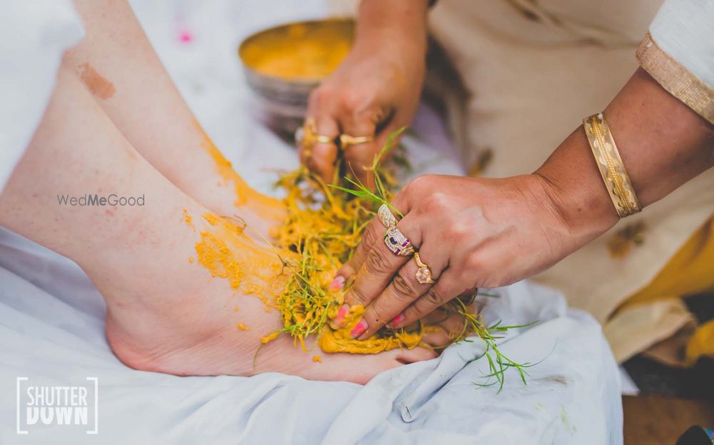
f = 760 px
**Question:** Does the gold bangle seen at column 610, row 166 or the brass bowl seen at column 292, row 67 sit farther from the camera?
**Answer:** the brass bowl

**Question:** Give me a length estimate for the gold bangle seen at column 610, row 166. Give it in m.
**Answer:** about 0.059 metres

